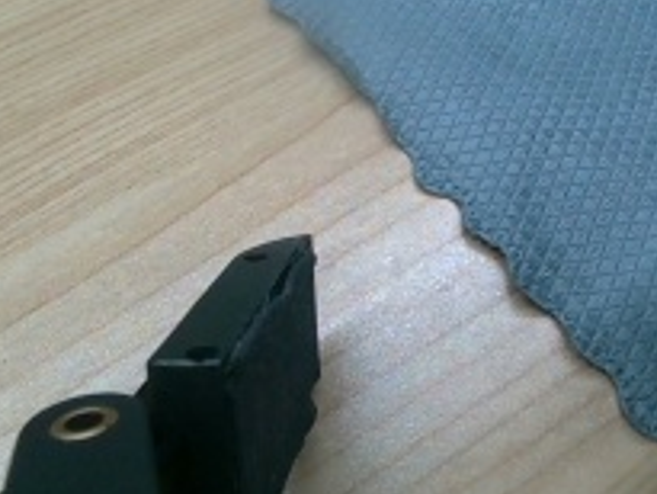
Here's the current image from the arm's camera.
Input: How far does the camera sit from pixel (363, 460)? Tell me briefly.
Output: Close to 10.1 cm.
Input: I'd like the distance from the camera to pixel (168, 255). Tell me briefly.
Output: Somewhere near 12.4 cm.
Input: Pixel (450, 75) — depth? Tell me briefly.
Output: Its depth is about 13.7 cm.
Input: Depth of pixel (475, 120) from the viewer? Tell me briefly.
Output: I'd say 13.1 cm.
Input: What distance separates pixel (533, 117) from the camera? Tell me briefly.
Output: Around 12.9 cm.
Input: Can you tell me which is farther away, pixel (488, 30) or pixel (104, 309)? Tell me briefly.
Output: I think pixel (488, 30).
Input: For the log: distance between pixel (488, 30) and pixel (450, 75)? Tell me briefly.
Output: Close to 1.5 cm.
